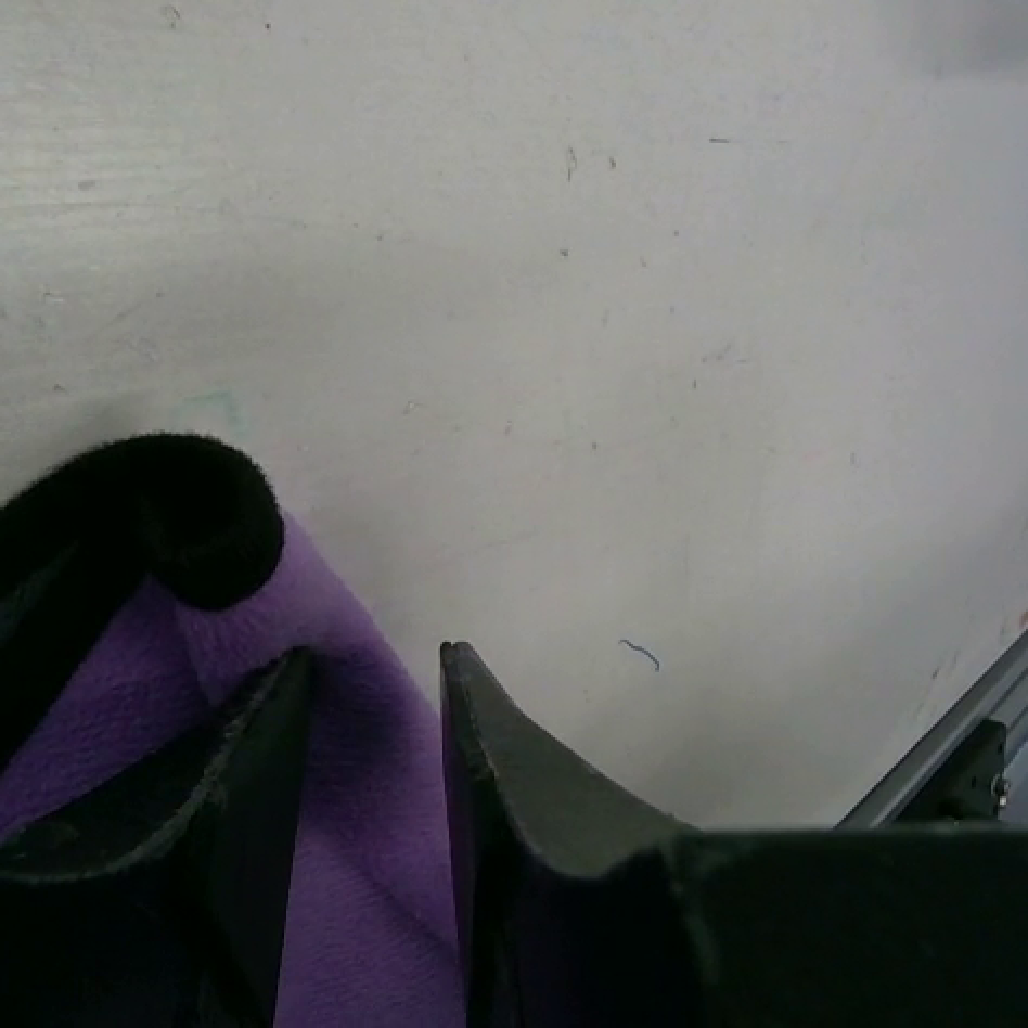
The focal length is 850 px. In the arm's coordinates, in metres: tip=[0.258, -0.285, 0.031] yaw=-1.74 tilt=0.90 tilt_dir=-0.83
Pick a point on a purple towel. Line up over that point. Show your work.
Purple towel: pixel (371, 918)
Going straight down, the gripper lands at: (357, 645)
Error right in the picture: about 0.003 m
Error up in the picture: about -0.056 m
Picture right, in the arm's axes = (cos(yaw), sin(yaw)) = (cos(-1.74), sin(-1.74)) = (-0.168, -0.986)
Picture up, in the arm's axes = (-sin(yaw), cos(yaw)) = (0.986, -0.168)
Move = error right * picture right + error up * picture up = 0.003 * (-0.168, -0.986) + (-0.056) * (0.986, -0.168) = (-0.056, 0.006) m
Target = tip + move = (0.258, -0.285) + (-0.056, 0.006) = (0.202, -0.279) m
Distance to move = sqrt((-0.056)^2 + 0.006^2) = 0.056 m
Lined up already (within 0.02 m)? 0.056 >= 0.02, so no
